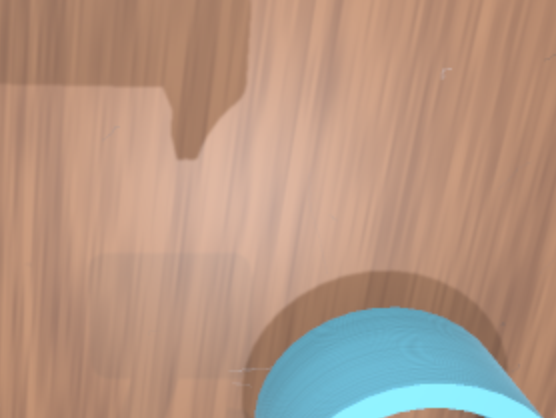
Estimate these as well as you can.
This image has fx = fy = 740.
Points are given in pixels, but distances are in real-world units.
The distance of point (95, 399) from point (253, 335) is about six centimetres.
The estimated depth of point (209, 263) from the camera is twenty-six centimetres.
The camera sees point (33, 99) at a depth of twenty-three centimetres.
Judging by eye, point (315, 153) is twenty-five centimetres from the camera.
The camera is separated from point (209, 159) by twenty-four centimetres.
The camera is separated from point (95, 399) by twenty-seven centimetres.
The Euclidean distance from point (451, 175) to point (209, 159) measures eight centimetres.
